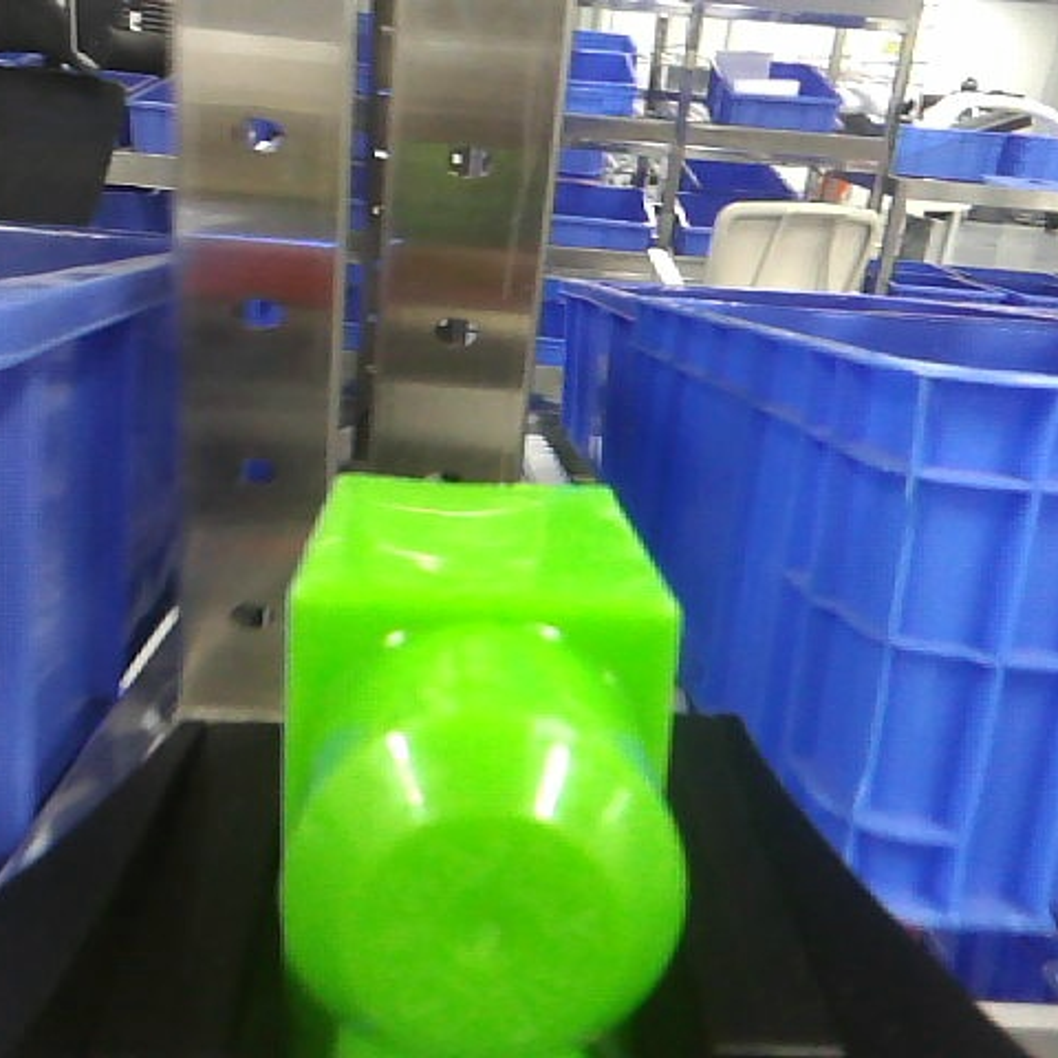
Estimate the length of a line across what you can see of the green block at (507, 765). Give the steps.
True size ≈ 3.2 cm
Endpoints: (283, 765), (668, 765)
Size in pixels = 668 - 283 = 385 px
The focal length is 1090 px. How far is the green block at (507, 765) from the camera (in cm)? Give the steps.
Distance = focal length * true size / size in pixels = 1090 * 3.2 / 385 = 9.1 cm
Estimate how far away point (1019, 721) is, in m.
0.301
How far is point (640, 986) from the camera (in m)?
0.077
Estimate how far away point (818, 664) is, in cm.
33.9
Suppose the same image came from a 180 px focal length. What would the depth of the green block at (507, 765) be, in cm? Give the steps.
Distance = focal length * true size / size in pixels = 180 * 3.2 / 385 = 1.5 cm
